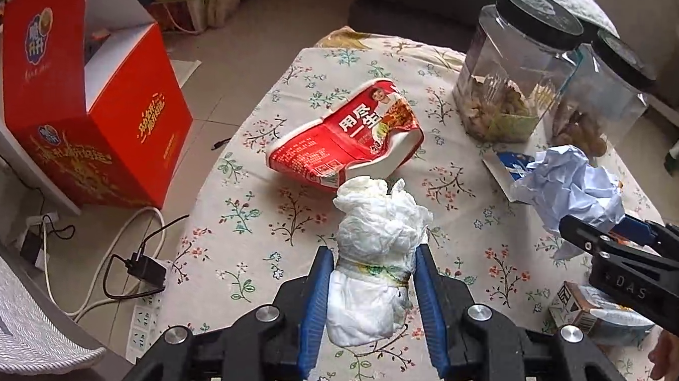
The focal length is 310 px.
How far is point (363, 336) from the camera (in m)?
0.10
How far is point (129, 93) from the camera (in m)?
0.39
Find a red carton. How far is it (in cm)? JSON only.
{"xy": [121, 141], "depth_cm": 37.8}
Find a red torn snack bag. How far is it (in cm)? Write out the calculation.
Position in the image: (367, 136)
Opposite edges: (300, 178), (410, 107)
Size in pixels = √((410 - 300)² + (178 - 107)²) = 131 px
True size ≈ 11.5 cm
Depth = focal length · true size / size in pixels = 310 · 11.5 / 131 = 27.2 cm
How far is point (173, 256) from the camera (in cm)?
46.6
